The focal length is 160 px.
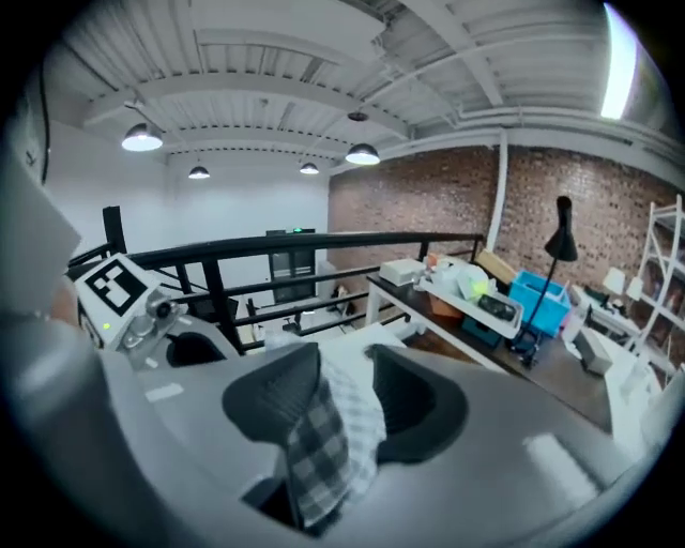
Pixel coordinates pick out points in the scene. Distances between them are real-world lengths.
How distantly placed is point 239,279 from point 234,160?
4.059 meters

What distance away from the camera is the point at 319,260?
6963 mm

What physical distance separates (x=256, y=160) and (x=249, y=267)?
3.668 metres

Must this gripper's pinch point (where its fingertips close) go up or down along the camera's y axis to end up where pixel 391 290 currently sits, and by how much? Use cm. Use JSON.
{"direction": "down", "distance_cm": 6.3}

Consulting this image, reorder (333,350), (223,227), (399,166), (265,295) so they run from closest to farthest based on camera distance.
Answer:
(333,350)
(399,166)
(223,227)
(265,295)

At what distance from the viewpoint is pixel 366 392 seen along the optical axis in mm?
290

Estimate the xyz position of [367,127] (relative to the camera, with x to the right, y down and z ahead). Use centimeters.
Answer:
(52.2, -311.9, 295.6)

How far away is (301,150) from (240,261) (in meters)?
4.288

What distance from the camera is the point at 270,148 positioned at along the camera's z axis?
4.208m

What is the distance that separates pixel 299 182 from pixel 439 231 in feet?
16.380

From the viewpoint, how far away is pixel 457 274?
20.75 inches

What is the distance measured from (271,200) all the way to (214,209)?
6.324 ft

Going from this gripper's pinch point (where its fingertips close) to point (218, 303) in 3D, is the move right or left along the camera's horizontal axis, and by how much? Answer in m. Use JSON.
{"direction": "left", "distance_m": 0.557}

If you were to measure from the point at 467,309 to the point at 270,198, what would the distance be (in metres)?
6.063

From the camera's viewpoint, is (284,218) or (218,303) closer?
(218,303)

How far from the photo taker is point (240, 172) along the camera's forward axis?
4270 millimetres

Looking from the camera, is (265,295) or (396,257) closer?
(396,257)

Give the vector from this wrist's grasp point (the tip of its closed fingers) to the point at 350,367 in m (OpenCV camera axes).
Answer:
(0.022, 0.189, 0.243)

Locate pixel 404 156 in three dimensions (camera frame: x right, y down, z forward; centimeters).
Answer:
(130.1, -239.8, 301.5)

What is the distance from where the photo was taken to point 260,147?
13.131ft

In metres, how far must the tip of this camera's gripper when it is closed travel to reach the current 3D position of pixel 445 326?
0.581

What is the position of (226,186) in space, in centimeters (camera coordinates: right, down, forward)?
(-379.2, -256.9, 420.7)

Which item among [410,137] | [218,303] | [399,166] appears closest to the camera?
[218,303]

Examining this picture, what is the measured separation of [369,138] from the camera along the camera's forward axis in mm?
3527

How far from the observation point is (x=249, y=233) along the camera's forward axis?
16.851ft

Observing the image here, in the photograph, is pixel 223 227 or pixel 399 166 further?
pixel 223 227

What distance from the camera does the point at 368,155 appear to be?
2103 millimetres
